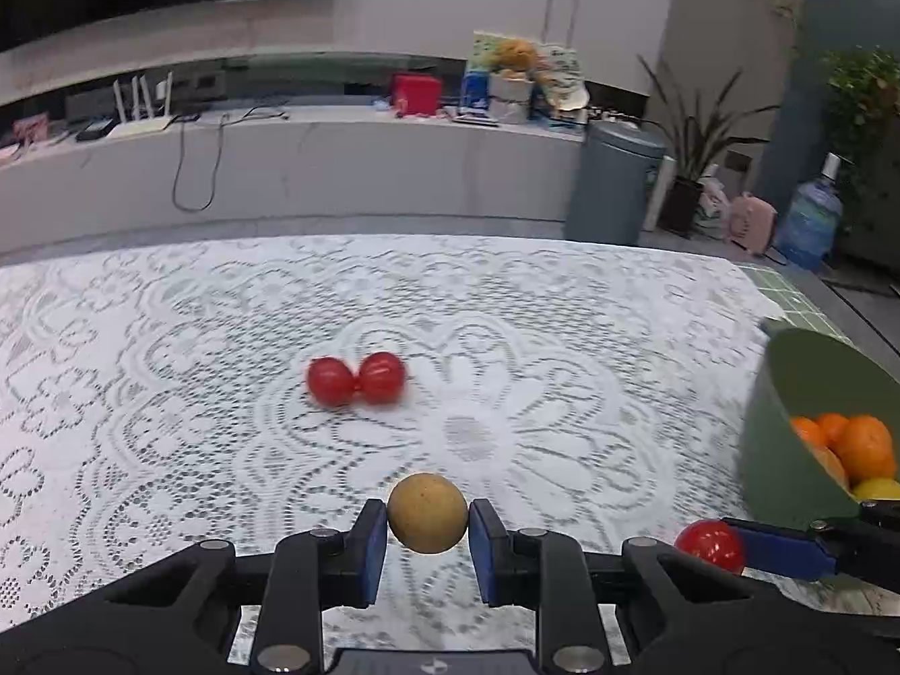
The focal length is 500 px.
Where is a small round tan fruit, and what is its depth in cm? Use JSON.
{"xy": [428, 512], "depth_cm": 14.4}
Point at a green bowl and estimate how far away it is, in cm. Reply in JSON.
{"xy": [810, 376], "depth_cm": 30.8}
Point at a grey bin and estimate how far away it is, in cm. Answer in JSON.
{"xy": [619, 157], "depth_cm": 128.8}
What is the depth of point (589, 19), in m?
1.38
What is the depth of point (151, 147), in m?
1.18
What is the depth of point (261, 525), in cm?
23.5
